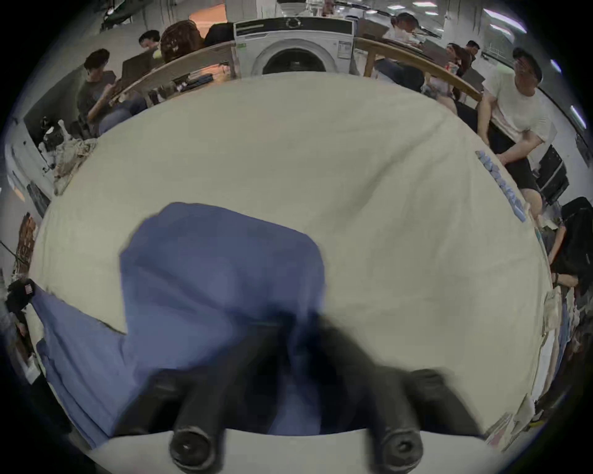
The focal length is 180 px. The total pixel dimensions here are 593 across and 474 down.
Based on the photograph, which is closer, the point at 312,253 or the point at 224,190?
the point at 312,253

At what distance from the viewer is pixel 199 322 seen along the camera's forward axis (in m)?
0.092

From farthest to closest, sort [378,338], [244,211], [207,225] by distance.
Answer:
1. [244,211]
2. [207,225]
3. [378,338]

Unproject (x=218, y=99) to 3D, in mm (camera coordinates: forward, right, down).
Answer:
(296, -179, -318)

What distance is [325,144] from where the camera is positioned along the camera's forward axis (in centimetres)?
18.0

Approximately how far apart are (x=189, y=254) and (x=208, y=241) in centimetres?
1.6

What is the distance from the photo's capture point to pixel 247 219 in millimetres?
122

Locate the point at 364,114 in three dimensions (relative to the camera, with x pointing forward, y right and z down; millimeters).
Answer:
(226, 110, -199)

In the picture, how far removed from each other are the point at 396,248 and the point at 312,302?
0.078 metres

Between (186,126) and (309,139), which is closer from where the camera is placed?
(309,139)

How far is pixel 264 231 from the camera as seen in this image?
118mm

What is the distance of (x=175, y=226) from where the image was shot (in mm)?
115

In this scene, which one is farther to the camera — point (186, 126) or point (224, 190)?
point (186, 126)

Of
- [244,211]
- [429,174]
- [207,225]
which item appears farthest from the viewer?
[429,174]

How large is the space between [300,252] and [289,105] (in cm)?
26.4

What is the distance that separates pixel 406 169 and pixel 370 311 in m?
0.157

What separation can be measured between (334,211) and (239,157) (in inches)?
4.71

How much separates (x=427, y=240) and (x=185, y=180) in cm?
24.7

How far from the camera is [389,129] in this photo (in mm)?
205

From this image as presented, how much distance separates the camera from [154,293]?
9.4 cm

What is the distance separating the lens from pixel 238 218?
0.121m

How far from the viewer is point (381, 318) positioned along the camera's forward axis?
101 millimetres

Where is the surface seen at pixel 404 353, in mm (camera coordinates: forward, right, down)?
(88, 74, 80)
